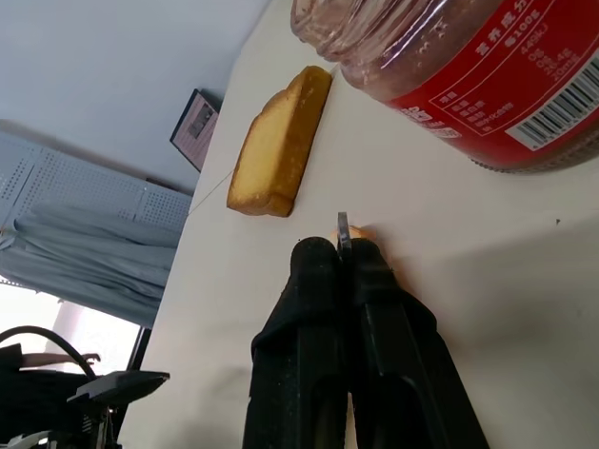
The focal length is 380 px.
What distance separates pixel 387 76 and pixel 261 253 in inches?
8.39

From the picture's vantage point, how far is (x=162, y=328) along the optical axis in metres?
0.522

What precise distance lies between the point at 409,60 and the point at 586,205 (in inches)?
2.44

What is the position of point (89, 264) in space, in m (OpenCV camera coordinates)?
(-0.718, 0.138, 1.267)

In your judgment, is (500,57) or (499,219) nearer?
(500,57)

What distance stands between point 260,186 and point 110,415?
0.183 metres

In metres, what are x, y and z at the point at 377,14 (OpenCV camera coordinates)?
(0.017, -0.045, 0.081)

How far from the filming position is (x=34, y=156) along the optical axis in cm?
131.0

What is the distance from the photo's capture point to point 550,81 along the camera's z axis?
8.9 cm

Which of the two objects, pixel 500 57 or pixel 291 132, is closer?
pixel 500 57

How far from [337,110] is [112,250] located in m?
1.245

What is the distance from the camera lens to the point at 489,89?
90 mm

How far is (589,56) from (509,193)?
0.148 ft

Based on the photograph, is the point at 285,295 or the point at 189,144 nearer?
the point at 285,295

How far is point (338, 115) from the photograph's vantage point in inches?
10.02

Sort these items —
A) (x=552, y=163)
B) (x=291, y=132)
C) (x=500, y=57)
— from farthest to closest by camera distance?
(x=291, y=132) > (x=552, y=163) > (x=500, y=57)

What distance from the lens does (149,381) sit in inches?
8.40

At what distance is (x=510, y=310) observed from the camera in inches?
4.19

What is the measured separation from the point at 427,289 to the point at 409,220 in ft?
0.106

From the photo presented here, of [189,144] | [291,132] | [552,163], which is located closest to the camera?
[552,163]

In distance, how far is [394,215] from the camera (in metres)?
0.164

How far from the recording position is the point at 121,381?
0.213 meters

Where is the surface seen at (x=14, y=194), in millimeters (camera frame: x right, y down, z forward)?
(-963, -102, 1251)
